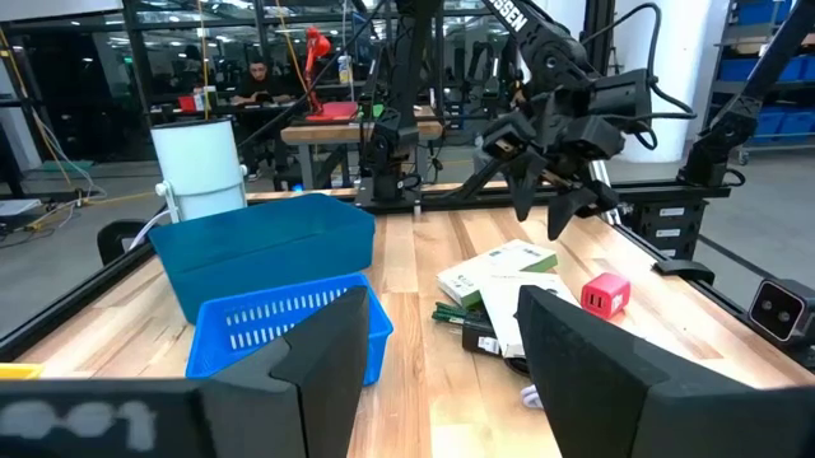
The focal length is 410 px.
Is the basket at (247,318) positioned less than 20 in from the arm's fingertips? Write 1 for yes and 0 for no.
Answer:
1
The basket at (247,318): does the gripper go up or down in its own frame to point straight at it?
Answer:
down
